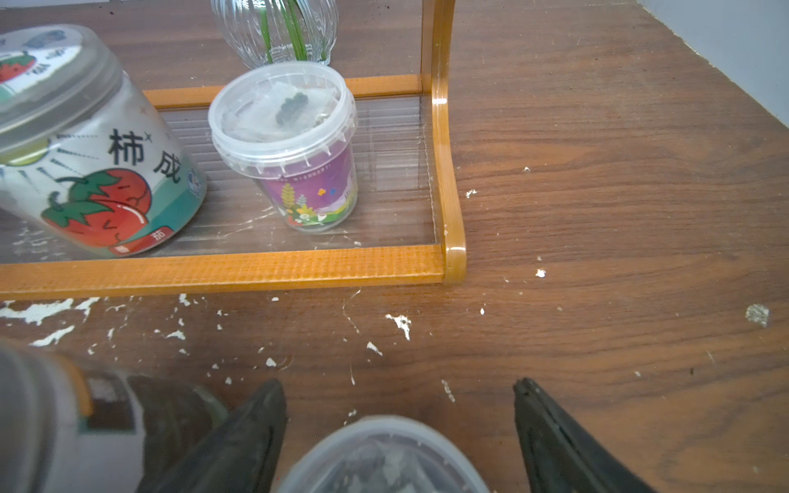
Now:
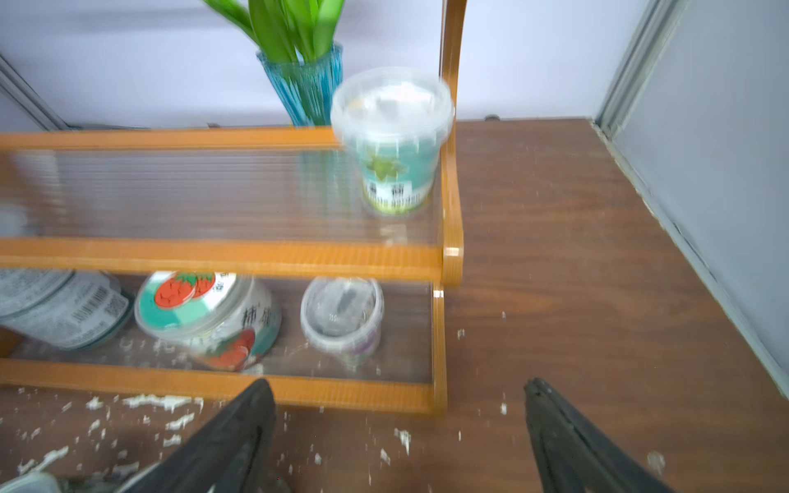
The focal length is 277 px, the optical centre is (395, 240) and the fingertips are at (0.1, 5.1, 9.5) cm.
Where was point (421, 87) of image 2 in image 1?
out of view
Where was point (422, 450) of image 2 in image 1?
[428, 335]
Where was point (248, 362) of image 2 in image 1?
[150, 241]
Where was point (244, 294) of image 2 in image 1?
[103, 98]
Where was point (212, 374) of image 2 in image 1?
[91, 261]
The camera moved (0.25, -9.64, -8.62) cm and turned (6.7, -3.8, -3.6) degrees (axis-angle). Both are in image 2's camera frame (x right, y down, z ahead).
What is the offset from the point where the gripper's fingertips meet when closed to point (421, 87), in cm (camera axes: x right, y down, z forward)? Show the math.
Match in image 1: out of view, so can't triangulate
Estimated depth ≈ 16.3 cm
Right of the camera ≈ 1.5 cm
Down from the camera ≈ -8.4 cm
Offset = (right, down, depth) - fingertips = (1.5, -8.4, 16.3) - (0.1, 5.1, 9.5) = (1.4, -13.5, 6.8) cm
Between the fingers? no
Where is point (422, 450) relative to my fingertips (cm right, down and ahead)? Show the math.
Match in image 1: (428, 335)
Lens distortion: small, but non-square pixels can throw off triangulation
Estimated depth ≈ 23.5 cm
Right of the camera ≈ 2.2 cm
Down from the camera ≈ 16.6 cm
Offset = (right, down, depth) - fingertips = (2.2, 16.6, 23.5) - (0.1, 5.1, 9.5) = (2.1, 11.5, 14.0) cm
Between the fingers? no
